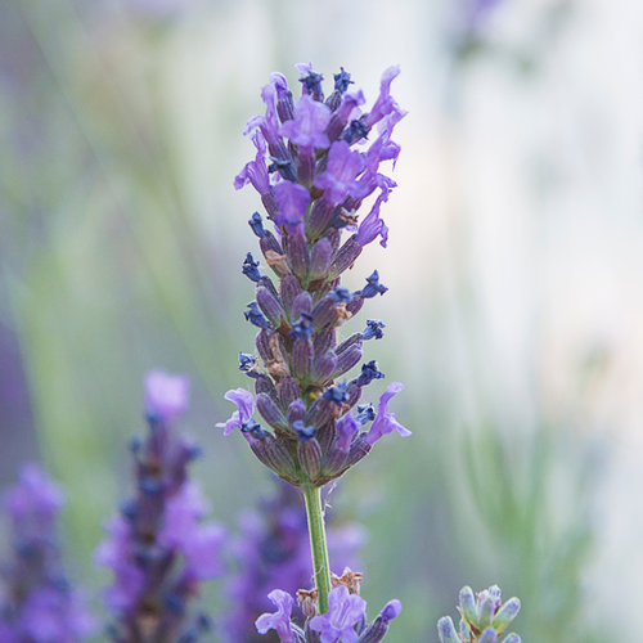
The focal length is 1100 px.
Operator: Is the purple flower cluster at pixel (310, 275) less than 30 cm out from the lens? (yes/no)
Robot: Yes
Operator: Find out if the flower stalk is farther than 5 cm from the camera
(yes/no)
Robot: Yes
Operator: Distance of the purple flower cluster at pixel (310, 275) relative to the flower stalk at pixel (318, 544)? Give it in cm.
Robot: About 3.0 cm
